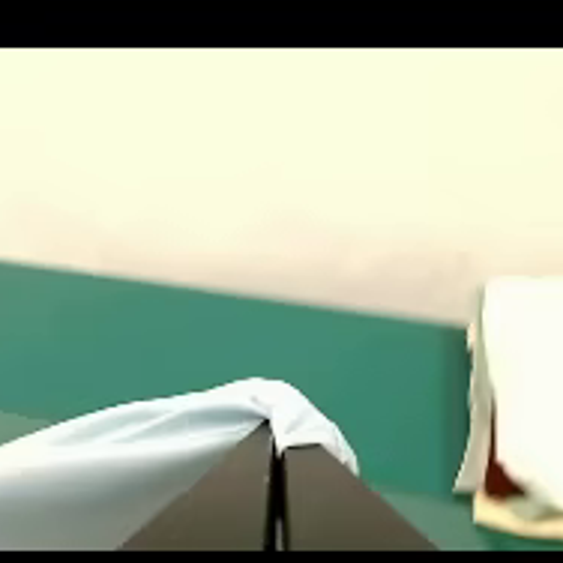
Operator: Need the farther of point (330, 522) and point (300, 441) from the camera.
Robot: Point (300, 441).
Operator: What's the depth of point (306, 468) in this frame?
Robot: ~5.2 inches.
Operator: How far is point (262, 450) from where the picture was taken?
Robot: ~5.6 inches.
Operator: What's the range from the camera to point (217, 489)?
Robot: ~4.8 inches.
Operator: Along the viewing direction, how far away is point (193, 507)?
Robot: ~4.5 inches.
